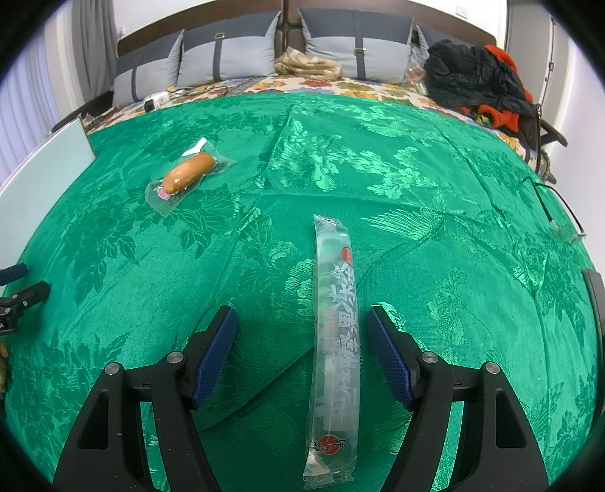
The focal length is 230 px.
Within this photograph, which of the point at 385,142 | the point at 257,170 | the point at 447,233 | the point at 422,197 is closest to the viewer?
the point at 447,233

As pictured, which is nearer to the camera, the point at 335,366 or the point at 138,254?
the point at 335,366

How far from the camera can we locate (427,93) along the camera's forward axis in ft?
2.547

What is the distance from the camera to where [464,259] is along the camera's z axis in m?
0.143

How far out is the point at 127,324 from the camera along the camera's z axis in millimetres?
116

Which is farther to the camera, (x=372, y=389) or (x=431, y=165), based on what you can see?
(x=431, y=165)

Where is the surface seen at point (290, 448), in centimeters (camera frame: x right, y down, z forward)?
(-0.4, 9.2, 8.0)

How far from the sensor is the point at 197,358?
72 mm

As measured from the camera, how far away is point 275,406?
9.3cm

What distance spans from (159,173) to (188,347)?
227 millimetres

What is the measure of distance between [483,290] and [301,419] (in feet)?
0.471

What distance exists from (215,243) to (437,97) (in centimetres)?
109.5

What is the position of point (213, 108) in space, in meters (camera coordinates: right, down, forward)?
(-0.161, -0.265, 0.358)

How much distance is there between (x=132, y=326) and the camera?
115mm

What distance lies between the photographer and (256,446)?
0.263 ft

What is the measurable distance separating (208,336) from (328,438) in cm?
6.4

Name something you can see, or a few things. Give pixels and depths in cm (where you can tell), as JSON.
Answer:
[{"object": "eyeglasses", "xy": [556, 204]}, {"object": "folded cloth", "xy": [308, 64], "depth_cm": 79.7}, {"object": "long clear snack packet", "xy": [335, 341]}, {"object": "wrapped sausage", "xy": [189, 172], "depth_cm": 19.4}]

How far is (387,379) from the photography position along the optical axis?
3.16 inches
